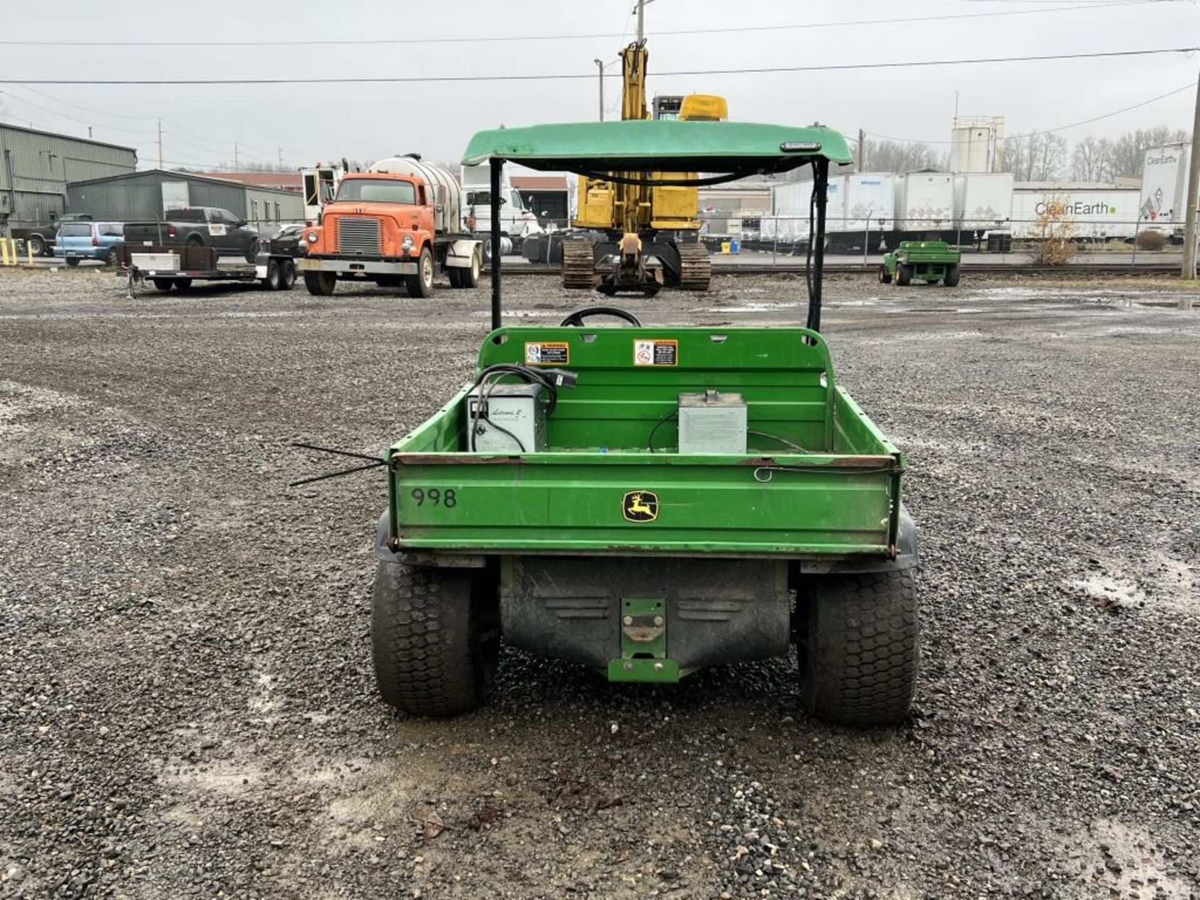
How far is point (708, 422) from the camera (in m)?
4.648
